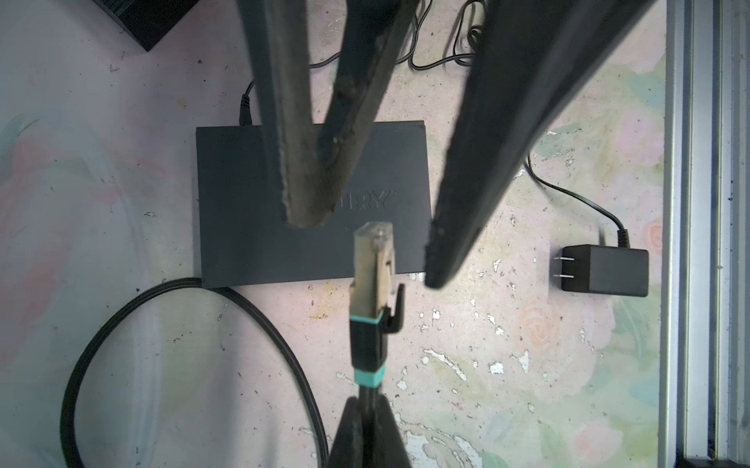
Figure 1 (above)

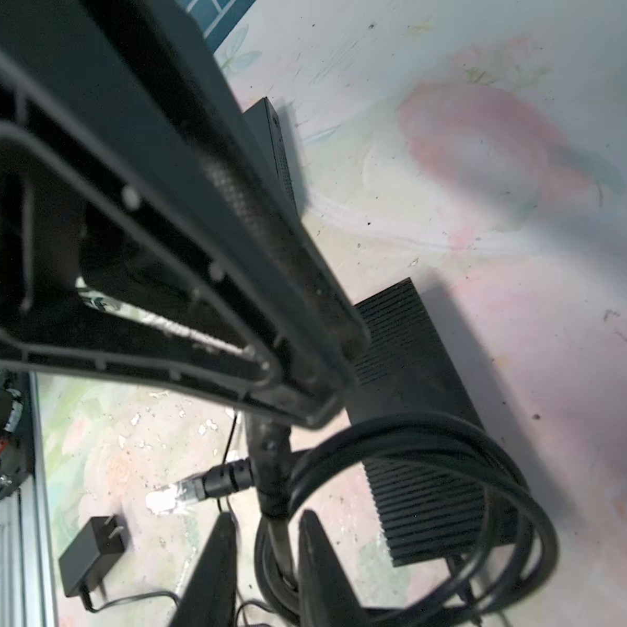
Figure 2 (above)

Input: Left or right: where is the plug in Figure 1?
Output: right
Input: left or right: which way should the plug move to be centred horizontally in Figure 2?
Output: right
